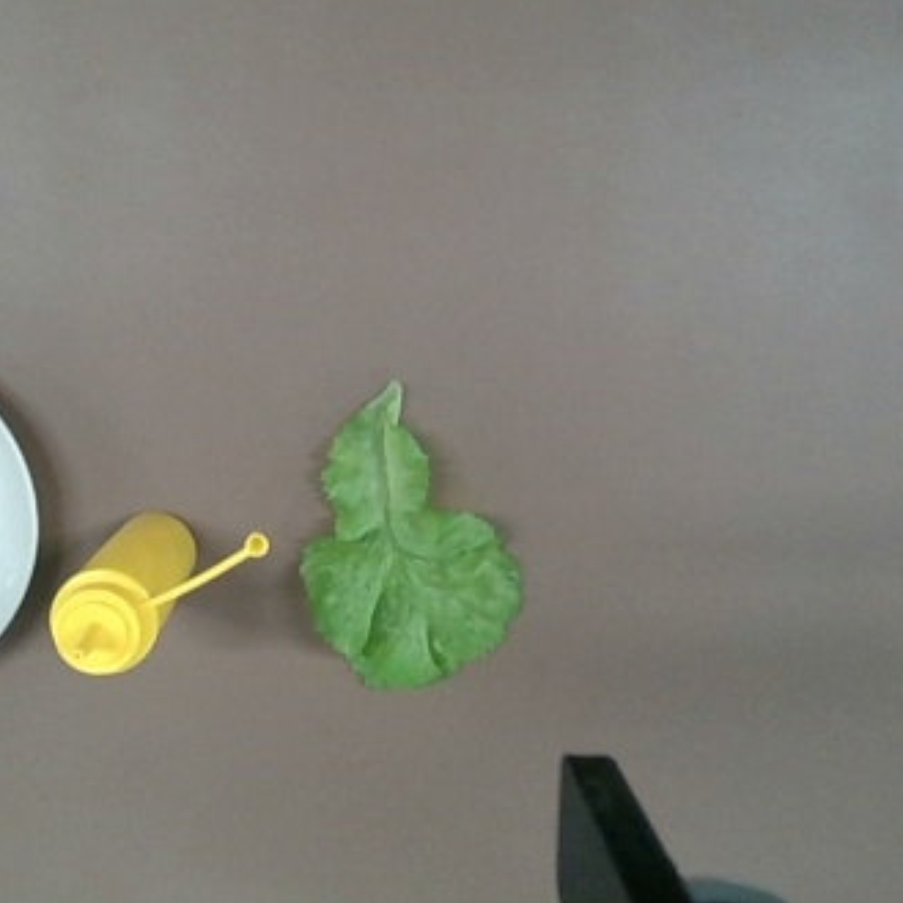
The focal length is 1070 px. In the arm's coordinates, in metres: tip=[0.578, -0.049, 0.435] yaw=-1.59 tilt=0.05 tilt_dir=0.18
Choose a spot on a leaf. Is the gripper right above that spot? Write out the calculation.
Leaf: pixel (415, 583)
Going straight down, the gripper lands at: (309, 450)
Gap right in the image ~ 0.058 m
Gap up in the image ~ -0.075 m
Image right, in the arm's axes = (cos(yaw), sin(yaw)) = (cos(-1.59), sin(-1.59)) = (-0.019, -1.000)
Image up, in the arm's axes = (-sin(yaw), cos(yaw)) = (1.000, -0.019)
Move = gap right * image right + gap up * image up = 0.058 * (-0.019, -1.000) + (-0.075) * (1.000, -0.019) = (-0.076, -0.057) m
Target = tip + move = (0.578, -0.049) + (-0.076, -0.057) = (0.502, -0.106) m
Length of the move = sqrt((-0.076)**2 + (-0.057)**2) = 0.095 m
Lined up (within 0.02 m)? 0.095 >= 0.02, so no
